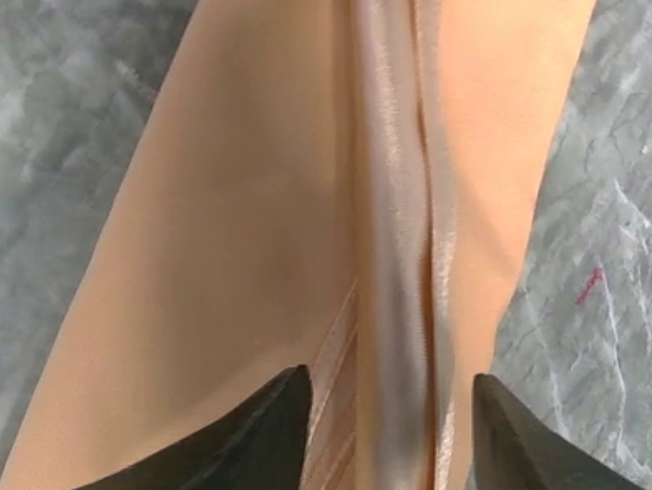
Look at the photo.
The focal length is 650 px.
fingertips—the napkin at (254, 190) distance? 55 mm
